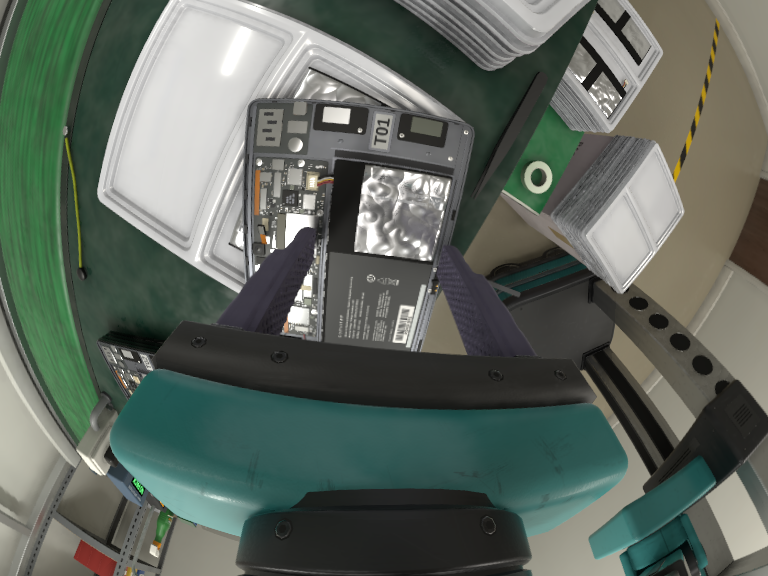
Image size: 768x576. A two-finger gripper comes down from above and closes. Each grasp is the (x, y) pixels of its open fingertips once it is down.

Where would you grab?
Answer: [[312, 215], [325, 142]]

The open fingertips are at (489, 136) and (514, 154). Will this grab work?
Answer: Yes

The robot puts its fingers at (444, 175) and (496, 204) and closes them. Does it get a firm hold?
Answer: No

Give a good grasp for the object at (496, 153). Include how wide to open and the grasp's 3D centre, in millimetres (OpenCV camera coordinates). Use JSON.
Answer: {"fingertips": [[483, 113], [527, 160]], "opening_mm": 52, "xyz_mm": [94, -116, 193]}

